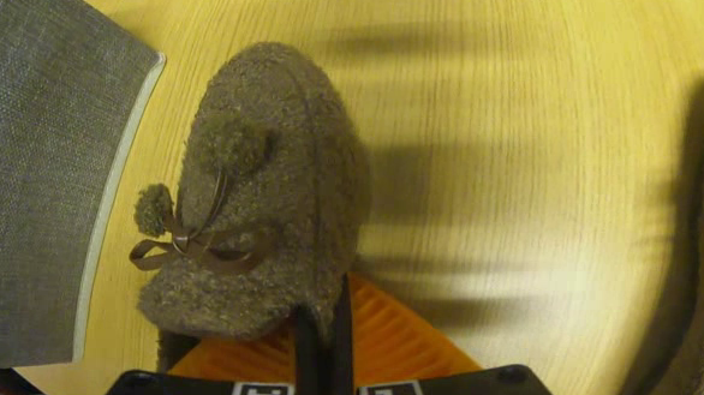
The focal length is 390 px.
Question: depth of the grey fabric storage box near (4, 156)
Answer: 13.9cm

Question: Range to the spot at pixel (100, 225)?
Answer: 22.6cm

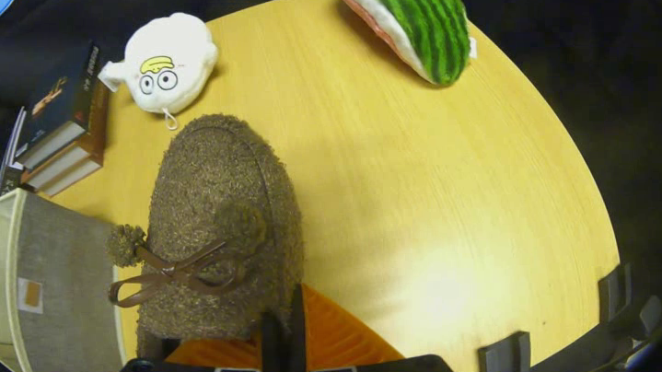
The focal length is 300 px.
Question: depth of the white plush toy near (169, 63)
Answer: 35.2cm

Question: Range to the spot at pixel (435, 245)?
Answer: 29.6cm

